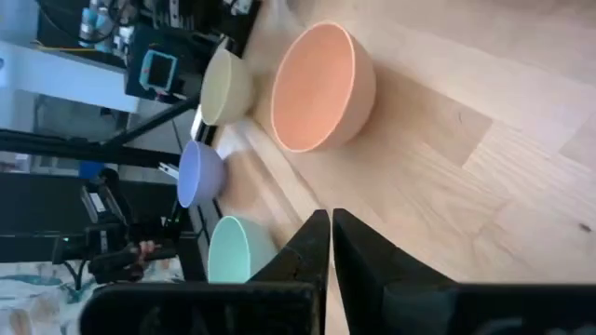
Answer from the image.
> Is pixel <504, 56> further away from the camera than pixel <89, 93>? Return a boolean.
False
> Checking: how far is pixel <175, 105> from my camera right now? I need it in inches. Digits only.
27.2
> If I'm looking through this camera, how far away is pixel <352, 44>? I need it in inches. Digits only.
11.4
> Tell me the distance between the camera and pixel <453, 172>. I need it in inches. Digits only.
10.7
> Please compute the straight-line distance between pixel <175, 105> and pixel <504, 56>. I need it in inches. Digits only.
25.0
> Tell me if pixel <407, 259> is beyond 6 inches from the camera. Return a boolean.
False
> Quick one: depth of pixel <551, 278>? I need it in inches. Digits only.
8.2
> distance from pixel <407, 259> to pixel <551, 278>? I need it in inches. Digits only.
8.5
